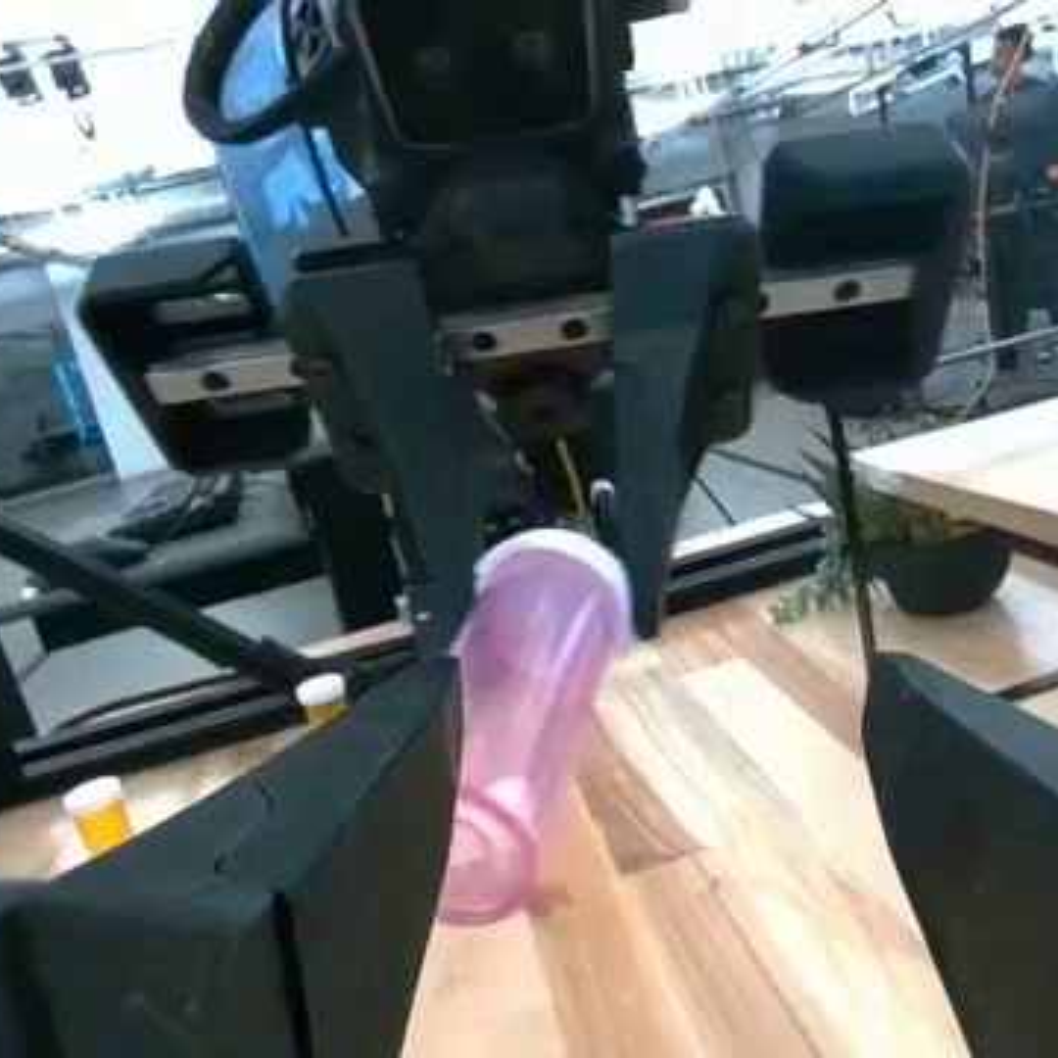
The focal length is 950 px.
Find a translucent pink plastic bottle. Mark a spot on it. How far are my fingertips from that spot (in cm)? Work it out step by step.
Where the fingertips would meet: at (671, 696), depth ~ 10.9 cm
Translucent pink plastic bottle: at (545, 636), depth ~ 15.0 cm
Forward = object depth - fingertip depth = 15.0 - 10.9 = 4.1 cm
Right of the fingertips ~ -1.6 cm
Down from the fingertips ~ -0.3 cm
Straight-line distance = sqrt(forward**2 + right**2 + down**2) = sqrt(4.1**2 + (-1.6)**2 + (-0.3)**2) = 4.4 cm
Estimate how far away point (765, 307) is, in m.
0.21
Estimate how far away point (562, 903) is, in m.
0.41
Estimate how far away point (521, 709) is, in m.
0.15
